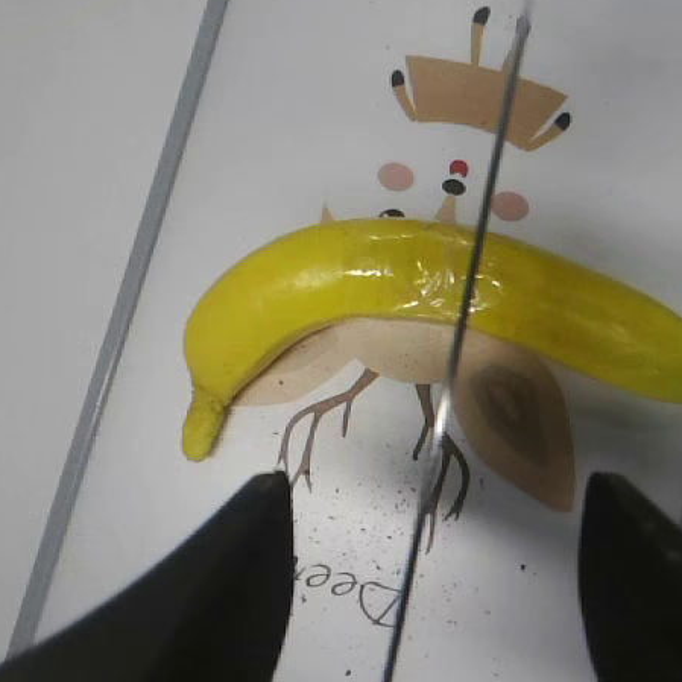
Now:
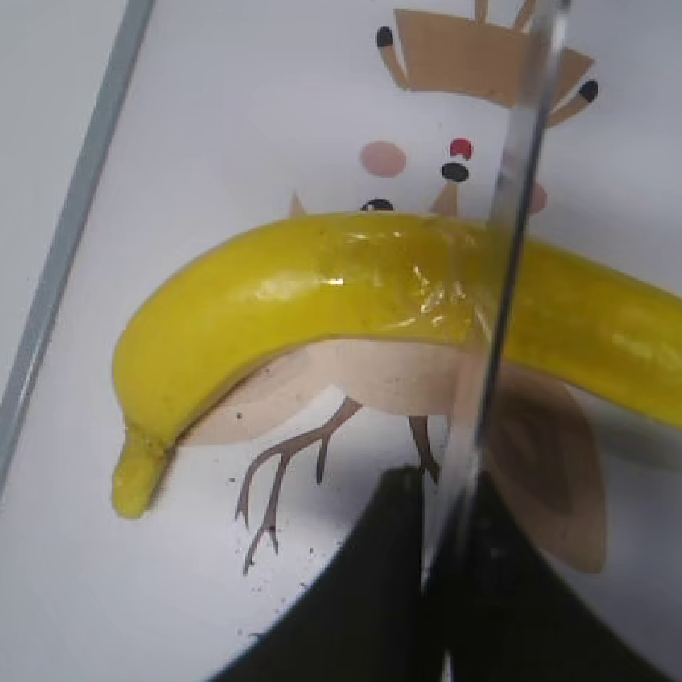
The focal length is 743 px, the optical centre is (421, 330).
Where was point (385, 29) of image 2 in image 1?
[397, 72]
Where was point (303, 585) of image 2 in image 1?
[330, 518]
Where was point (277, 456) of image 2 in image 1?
[310, 415]
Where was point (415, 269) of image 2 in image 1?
[418, 263]
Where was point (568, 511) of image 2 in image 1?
[544, 460]
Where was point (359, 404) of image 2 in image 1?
[376, 374]
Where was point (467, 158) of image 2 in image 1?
[463, 176]
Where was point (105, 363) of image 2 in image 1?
[176, 340]
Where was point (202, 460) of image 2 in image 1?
[252, 417]
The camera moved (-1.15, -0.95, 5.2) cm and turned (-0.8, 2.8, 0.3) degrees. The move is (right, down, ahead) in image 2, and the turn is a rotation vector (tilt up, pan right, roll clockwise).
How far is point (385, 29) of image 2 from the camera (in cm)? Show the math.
Same point in image 1: (397, 72)
Lens distortion: small
Corrected for the turn = (397, 72) rotated by (0.8, -2.8, -0.3) degrees = (359, 60)
Shift in y = 60 - 29 = 31 px
Pixels from centre = 60 - 330 = -270 px
Depth = (focal length * move down - pixels from centre * move ahead) / shift = (743 * (-0.95) - (-270) * 5.2) / 31 = (-705.85 - (-1404)) / 31 = 698.15 / 31 = 22.5 cm
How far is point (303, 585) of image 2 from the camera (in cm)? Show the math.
Same point in image 1: (330, 518)
Lens distortion: small
Corrected for the turn = (330, 518) rotated by (0.8, -2.8, -0.3) degrees = (294, 509)
Shift in y = 509 - 585 = -76 px
Pixels from centre = 509 - 330 = 179 px
Depth = (focal length * move down - pixels from centre * move ahead) / shift = (743 * (-0.95) - 179 * 5.2) / (-76) = (-705.85 - 930.8) / (-76) = -1636.65 / (-76) = 21.5 cm
